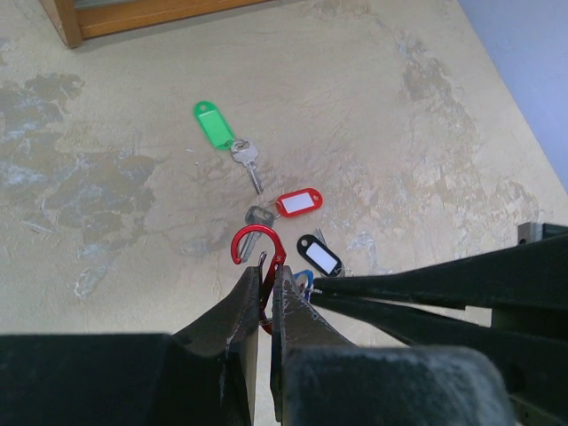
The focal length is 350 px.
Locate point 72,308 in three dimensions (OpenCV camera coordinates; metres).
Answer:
(-0.150, 0.064, 0.237)

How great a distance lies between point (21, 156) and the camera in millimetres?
244

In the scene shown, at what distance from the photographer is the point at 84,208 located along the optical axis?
253mm

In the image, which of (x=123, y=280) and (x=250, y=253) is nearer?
(x=123, y=280)

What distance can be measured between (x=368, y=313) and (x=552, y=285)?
0.191ft

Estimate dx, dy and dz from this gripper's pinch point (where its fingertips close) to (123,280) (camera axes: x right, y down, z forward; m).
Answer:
(-0.113, 0.023, 0.105)

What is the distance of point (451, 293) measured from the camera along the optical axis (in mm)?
110

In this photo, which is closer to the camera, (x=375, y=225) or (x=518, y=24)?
(x=375, y=225)

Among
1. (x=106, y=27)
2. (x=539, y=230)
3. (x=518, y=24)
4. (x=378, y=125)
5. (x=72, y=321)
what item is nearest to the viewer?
(x=539, y=230)

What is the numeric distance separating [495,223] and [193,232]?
1.177 feet

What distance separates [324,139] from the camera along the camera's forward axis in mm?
348

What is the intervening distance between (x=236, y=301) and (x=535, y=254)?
8.5cm

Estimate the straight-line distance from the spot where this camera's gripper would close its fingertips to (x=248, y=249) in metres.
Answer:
0.148

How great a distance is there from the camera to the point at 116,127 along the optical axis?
27.4cm

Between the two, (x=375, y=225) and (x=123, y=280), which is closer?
(x=123, y=280)

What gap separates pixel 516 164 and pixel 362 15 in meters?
0.281

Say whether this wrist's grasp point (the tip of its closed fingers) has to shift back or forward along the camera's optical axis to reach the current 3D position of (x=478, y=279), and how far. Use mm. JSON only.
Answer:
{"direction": "back", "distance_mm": 43}

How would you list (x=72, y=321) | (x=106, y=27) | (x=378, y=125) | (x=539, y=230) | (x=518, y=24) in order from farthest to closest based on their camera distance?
1. (x=518, y=24)
2. (x=378, y=125)
3. (x=106, y=27)
4. (x=72, y=321)
5. (x=539, y=230)

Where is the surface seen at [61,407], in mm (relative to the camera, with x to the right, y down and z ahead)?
(-19, 16, 28)

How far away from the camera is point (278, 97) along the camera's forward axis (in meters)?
0.338

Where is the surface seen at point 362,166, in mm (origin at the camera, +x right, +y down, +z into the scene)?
(77, -52, 359)

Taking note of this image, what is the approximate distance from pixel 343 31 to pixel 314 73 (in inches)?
2.93

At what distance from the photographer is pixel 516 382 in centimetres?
9.0

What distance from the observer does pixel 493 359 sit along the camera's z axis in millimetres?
96

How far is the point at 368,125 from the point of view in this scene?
37.4 centimetres

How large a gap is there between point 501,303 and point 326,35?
1.179ft

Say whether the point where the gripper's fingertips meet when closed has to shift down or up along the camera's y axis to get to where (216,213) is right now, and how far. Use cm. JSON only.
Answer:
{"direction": "up", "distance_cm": 2.7}
